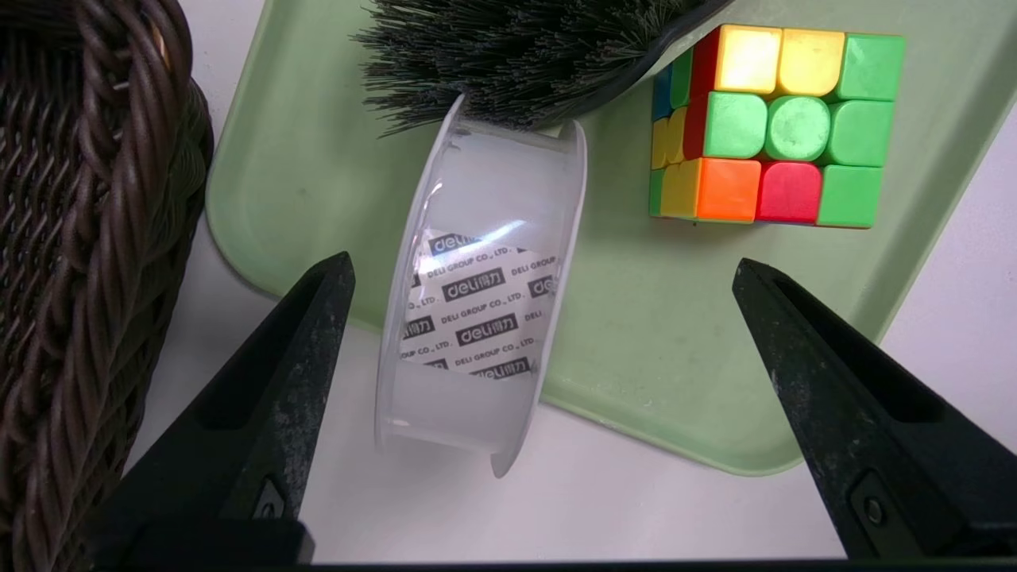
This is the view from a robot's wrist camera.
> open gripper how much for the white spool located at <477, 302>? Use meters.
About 0.04 m.
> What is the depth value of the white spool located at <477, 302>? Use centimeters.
About 11 cm.
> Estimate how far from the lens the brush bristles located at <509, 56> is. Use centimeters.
About 13 cm.
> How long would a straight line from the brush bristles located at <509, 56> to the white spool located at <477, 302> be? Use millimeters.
About 68 mm.
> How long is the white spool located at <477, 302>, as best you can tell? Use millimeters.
About 82 mm.
